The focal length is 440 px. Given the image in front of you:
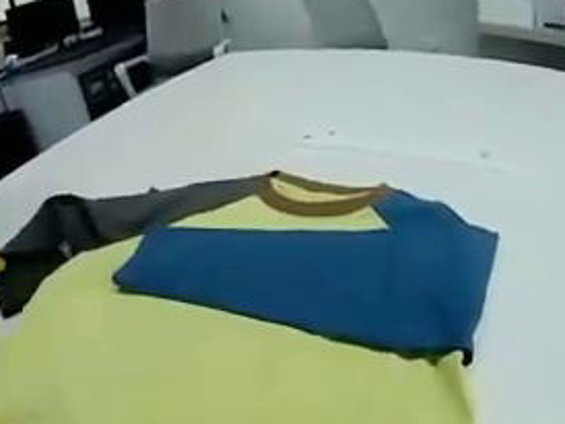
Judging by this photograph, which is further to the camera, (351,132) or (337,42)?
(337,42)

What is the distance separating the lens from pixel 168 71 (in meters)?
2.25

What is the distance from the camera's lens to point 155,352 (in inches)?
10.93

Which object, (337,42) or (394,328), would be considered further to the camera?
(337,42)

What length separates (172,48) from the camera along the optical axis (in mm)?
2217

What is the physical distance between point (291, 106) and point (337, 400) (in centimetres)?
54.9

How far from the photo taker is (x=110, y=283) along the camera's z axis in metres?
0.35

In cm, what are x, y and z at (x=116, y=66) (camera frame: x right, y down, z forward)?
(-86.3, -79.6, 211.4)

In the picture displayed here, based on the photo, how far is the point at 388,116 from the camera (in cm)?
61.8

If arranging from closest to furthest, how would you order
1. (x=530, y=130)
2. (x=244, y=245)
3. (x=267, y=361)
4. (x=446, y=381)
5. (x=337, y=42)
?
(x=446, y=381), (x=267, y=361), (x=244, y=245), (x=530, y=130), (x=337, y=42)

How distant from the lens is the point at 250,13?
2443 mm

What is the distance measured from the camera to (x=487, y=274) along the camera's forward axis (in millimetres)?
301

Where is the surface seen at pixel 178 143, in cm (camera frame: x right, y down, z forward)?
(-15.1, -10.4, 62.4)

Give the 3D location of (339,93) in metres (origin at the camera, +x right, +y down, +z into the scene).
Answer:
(0.100, -0.208, 0.738)

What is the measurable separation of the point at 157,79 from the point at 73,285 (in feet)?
7.04

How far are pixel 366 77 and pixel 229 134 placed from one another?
349mm

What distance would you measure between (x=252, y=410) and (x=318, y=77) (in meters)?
0.73

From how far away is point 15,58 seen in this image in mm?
2285

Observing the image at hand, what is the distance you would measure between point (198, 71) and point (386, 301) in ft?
2.97

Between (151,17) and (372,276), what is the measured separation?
2333 mm

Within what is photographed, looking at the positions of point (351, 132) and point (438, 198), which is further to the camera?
point (351, 132)

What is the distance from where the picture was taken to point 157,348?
282 millimetres

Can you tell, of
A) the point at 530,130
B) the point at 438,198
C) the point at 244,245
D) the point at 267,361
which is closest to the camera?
the point at 267,361
